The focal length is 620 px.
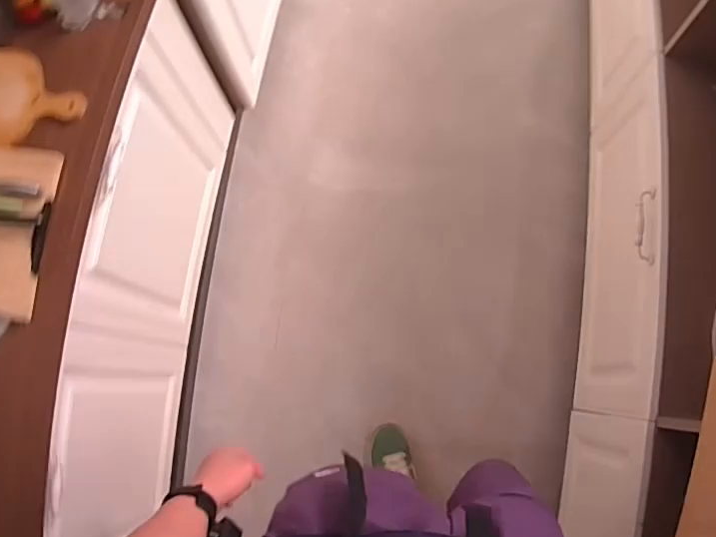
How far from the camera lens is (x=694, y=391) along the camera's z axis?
0.914 m

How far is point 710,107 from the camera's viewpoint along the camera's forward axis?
995 millimetres

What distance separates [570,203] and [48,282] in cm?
133.0

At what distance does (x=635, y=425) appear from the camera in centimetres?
101.8

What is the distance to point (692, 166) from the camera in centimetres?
98.6

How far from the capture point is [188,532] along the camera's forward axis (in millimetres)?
574

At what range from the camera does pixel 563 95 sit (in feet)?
5.523

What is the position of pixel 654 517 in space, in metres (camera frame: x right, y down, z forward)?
(0.485, 0.443, 0.902)

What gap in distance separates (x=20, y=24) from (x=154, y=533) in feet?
2.581

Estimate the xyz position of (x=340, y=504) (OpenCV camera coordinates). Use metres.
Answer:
(-0.024, 0.271, 0.667)

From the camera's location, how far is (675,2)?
1.072 m

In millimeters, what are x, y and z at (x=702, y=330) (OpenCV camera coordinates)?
(575, 122, 925)

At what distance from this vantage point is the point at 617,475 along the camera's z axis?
104.8 centimetres

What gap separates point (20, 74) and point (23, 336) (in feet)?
1.292

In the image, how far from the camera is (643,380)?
1.009 metres
